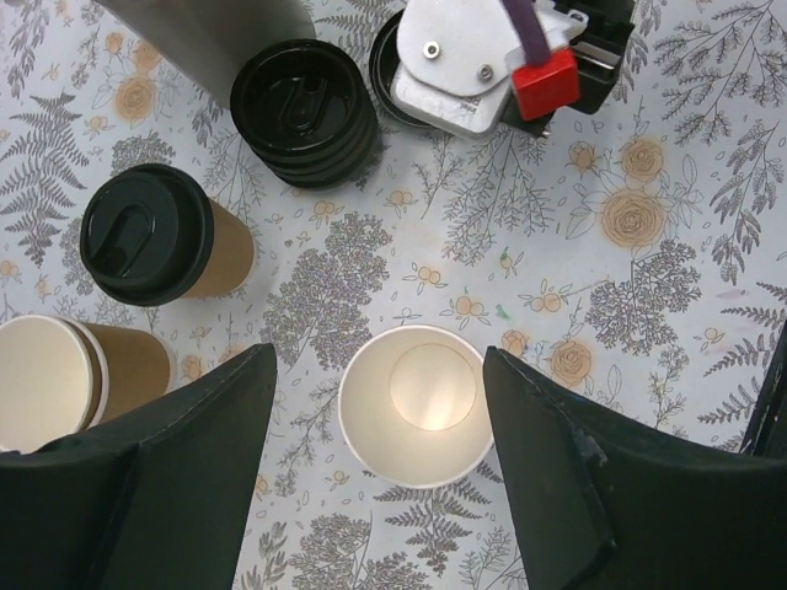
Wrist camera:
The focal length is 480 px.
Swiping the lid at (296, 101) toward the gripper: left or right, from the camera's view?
right

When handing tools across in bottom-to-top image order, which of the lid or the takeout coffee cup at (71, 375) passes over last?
the lid

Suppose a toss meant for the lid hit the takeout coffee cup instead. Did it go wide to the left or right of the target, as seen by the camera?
left

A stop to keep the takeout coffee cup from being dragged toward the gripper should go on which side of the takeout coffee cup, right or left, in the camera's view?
right

